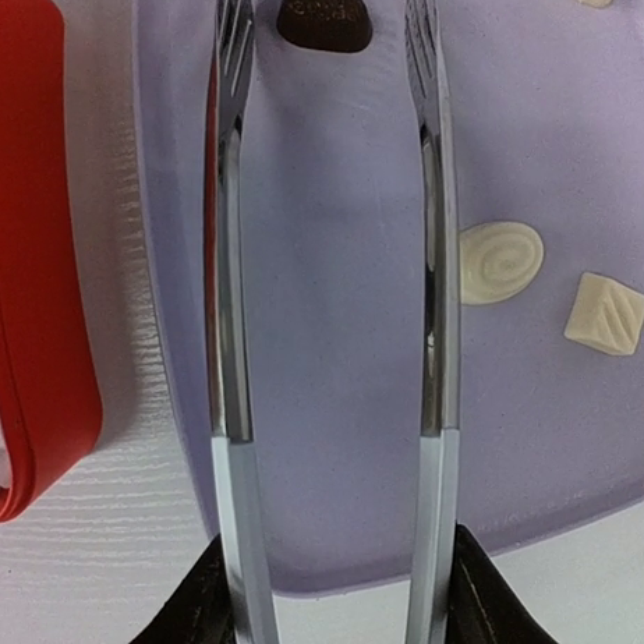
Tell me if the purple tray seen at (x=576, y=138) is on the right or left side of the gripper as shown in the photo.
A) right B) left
A)
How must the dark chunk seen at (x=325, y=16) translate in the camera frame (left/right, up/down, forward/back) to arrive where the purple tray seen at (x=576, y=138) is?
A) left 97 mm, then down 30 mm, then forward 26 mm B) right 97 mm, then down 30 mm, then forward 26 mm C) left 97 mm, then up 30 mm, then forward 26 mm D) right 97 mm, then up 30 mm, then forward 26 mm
B)
